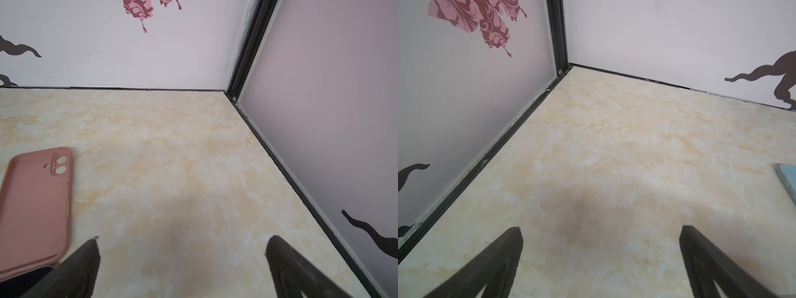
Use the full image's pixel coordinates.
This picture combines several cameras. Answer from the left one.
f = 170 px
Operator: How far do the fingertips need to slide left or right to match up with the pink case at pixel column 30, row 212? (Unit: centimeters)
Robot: 17.8 cm to the left
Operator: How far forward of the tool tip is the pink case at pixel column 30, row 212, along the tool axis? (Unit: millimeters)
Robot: About 91 mm
